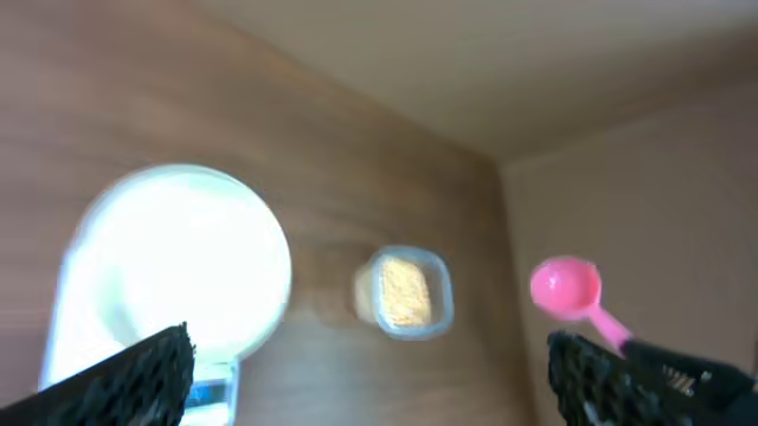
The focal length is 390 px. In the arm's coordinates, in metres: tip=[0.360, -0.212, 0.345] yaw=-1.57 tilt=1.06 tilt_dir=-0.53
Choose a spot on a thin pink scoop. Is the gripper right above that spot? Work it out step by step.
Thin pink scoop: pixel (566, 283)
Where the gripper would land: (104, 362)
Gap right in the image: about 0.390 m
Gap up in the image: about 0.094 m
Image right, in the arm's axes = (cos(yaw), sin(yaw)) = (cos(-1.57), sin(-1.57)) = (0.001, -1.000)
Image up, in the arm's axes = (-sin(yaw), cos(yaw)) = (1.000, 0.001)
Move = gap right * image right + gap up * image up = 0.390 * (0.001, -1.000) + 0.094 * (1.000, 0.001) = (0.094, -0.390) m
Target = tip + move = (0.360, -0.212) + (0.094, -0.390) = (0.454, -0.602) m
Distance to move = sqrt(0.094^2 + (-0.390)^2) = 0.401 m
Lined up (within 0.02 m)? 0.401 >= 0.02, so no
